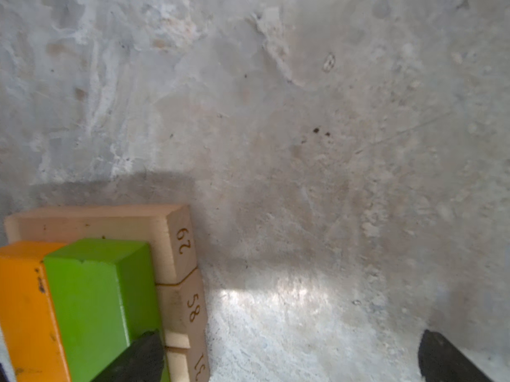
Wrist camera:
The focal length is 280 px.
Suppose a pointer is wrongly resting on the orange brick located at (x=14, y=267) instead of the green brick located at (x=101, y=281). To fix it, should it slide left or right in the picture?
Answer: right
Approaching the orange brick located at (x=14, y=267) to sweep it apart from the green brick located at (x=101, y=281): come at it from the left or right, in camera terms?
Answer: right
